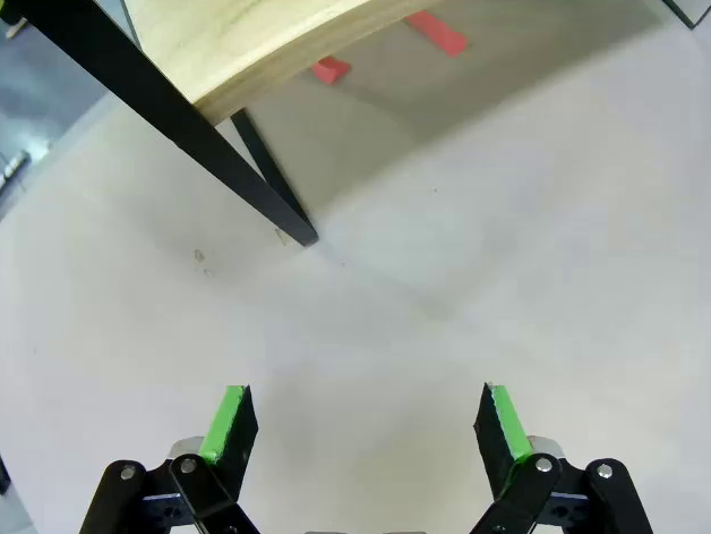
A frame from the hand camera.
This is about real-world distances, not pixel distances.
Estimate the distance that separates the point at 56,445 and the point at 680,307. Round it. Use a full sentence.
The direct distance between the point at 56,445 and the point at 680,307 works out to 49 cm.
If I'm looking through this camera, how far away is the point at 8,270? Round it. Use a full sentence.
The image puts the point at 8,270 at a depth of 29 cm.
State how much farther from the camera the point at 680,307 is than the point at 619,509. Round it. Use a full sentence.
The extra depth of the point at 680,307 over the point at 619,509 is 15 cm.
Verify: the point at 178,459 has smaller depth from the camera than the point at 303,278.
yes
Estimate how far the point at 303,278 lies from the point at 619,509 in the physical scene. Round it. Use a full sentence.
The point at 619,509 and the point at 303,278 are 21 cm apart.
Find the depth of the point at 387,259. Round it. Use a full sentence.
In camera coordinates, the point at 387,259 has a depth of 25 cm.
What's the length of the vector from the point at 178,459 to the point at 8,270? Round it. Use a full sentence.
The distance from the point at 178,459 to the point at 8,270 is 35 cm.
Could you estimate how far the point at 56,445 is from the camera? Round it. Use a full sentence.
From the lens, the point at 56,445 is about 26 cm away.
